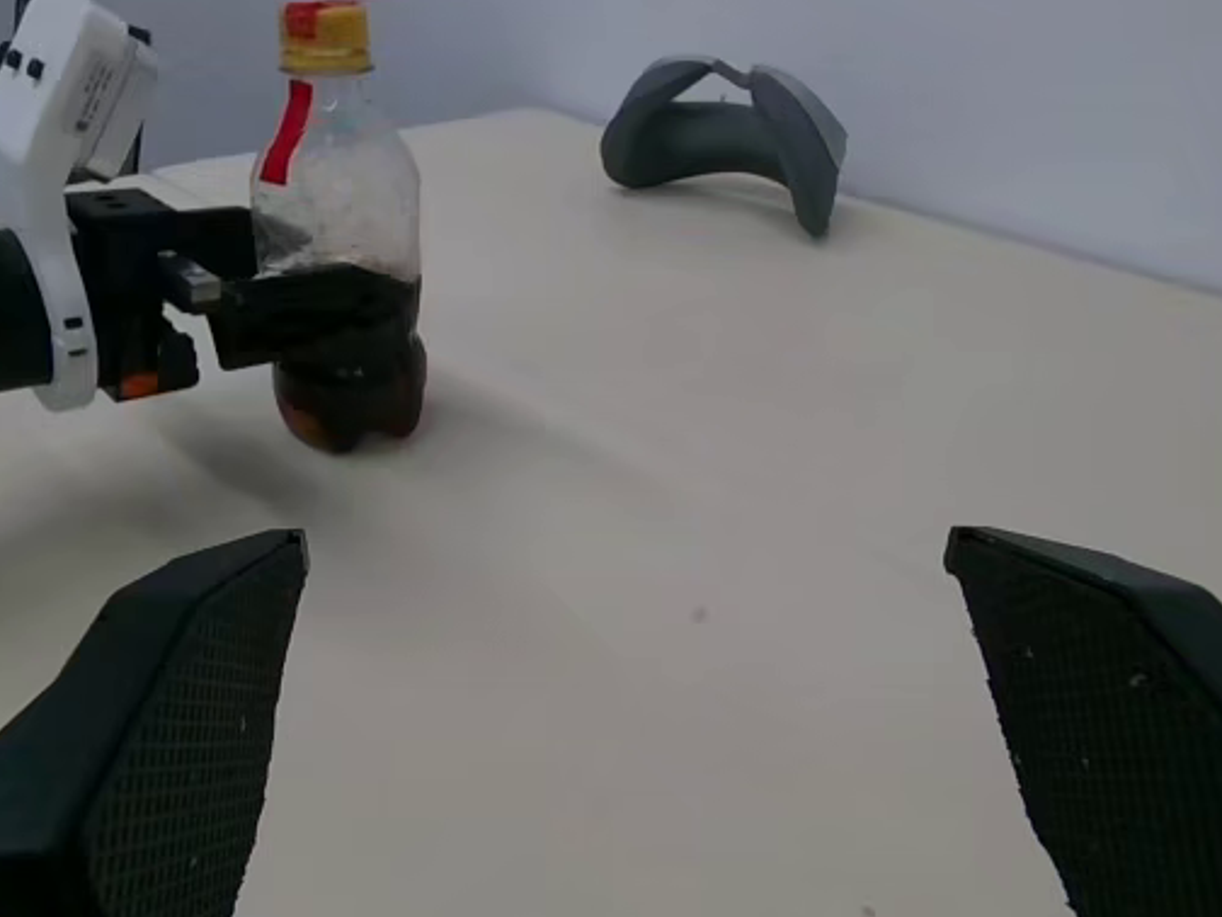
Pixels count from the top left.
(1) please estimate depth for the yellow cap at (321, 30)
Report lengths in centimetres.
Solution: Depth: 30.6 centimetres.
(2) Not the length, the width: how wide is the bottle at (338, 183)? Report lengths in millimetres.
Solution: Something like 57 millimetres.
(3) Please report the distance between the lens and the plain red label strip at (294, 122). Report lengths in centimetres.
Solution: About 31.8 centimetres.
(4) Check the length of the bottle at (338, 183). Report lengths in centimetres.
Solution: close to 16.3 centimetres
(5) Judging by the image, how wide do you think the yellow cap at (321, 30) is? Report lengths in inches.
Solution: roughly 1.1 inches
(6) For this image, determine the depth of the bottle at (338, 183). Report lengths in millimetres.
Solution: Around 323 millimetres.
